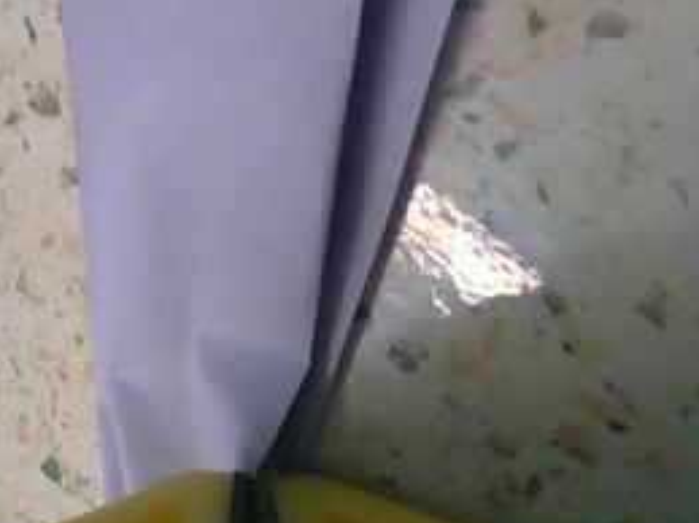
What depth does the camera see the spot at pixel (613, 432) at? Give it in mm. about 80 mm
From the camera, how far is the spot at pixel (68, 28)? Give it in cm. about 10 cm
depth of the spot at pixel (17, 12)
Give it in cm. about 10 cm
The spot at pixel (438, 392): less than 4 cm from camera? no
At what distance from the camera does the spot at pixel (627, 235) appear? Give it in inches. about 3 in
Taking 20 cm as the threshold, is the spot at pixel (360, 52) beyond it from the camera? no
